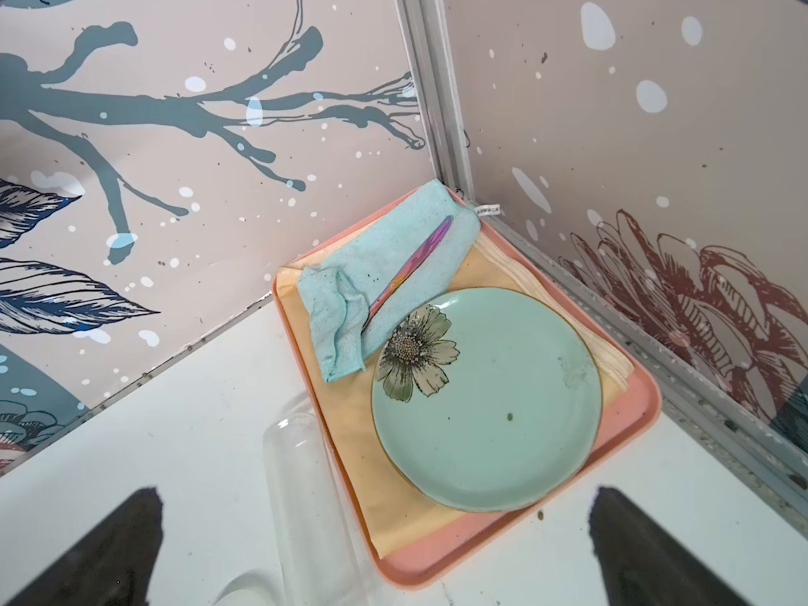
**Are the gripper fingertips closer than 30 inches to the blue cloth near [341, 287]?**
Yes.

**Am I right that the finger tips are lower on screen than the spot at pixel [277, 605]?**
No.

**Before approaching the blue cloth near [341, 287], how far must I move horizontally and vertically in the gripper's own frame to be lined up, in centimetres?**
3.9 to the left, 16.5 down

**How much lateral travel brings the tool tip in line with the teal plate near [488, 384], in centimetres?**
10.4 to the right

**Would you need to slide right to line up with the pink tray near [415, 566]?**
Yes.

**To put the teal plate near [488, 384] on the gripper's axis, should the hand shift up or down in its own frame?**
down

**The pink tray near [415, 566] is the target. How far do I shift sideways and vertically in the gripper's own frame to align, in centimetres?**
3.1 to the right, 25.5 down

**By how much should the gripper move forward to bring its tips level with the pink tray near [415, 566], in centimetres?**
13.8

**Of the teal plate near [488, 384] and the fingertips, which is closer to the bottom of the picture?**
The fingertips.

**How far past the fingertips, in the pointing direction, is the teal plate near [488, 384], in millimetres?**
248

